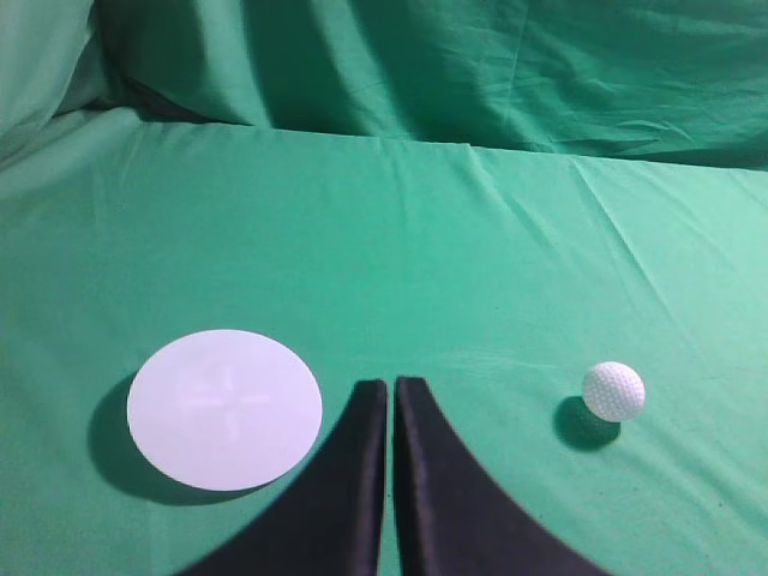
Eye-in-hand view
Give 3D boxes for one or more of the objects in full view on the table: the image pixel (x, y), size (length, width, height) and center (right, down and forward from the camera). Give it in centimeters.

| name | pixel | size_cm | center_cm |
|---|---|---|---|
| white ball | [613, 391] | [3.8, 2.4, 4.0] | [15.1, 7.6, 40.3] |

